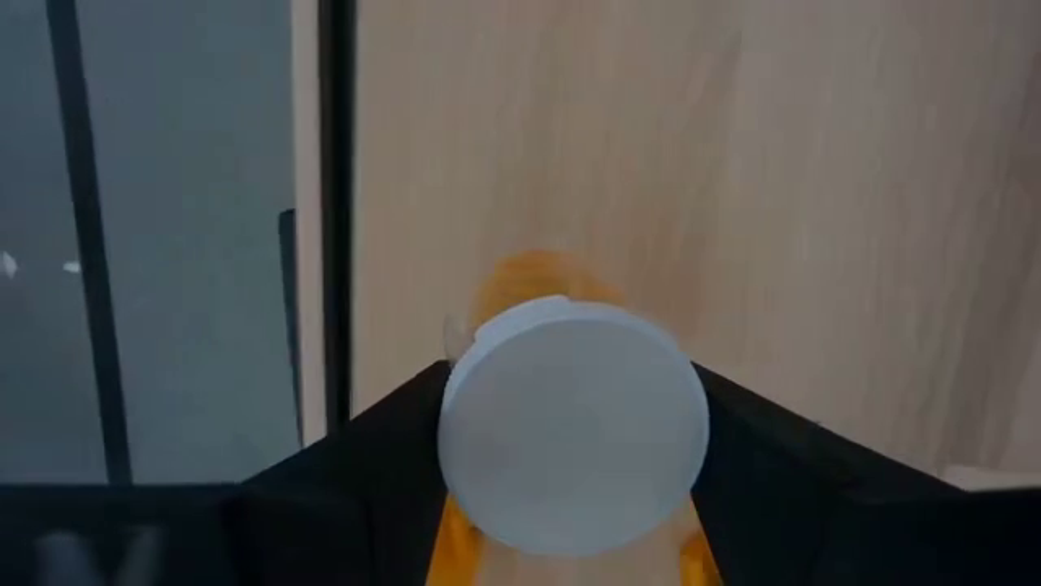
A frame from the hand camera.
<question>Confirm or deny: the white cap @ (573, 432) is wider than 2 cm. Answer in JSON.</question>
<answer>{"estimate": true}</answer>
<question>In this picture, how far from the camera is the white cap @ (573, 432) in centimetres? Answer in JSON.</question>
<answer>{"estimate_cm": 8.2}</answer>
